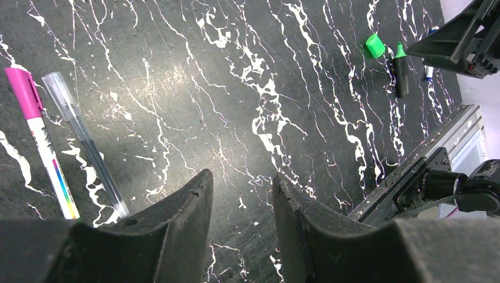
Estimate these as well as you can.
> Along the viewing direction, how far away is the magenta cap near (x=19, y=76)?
201 mm
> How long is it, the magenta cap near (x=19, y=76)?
41 mm
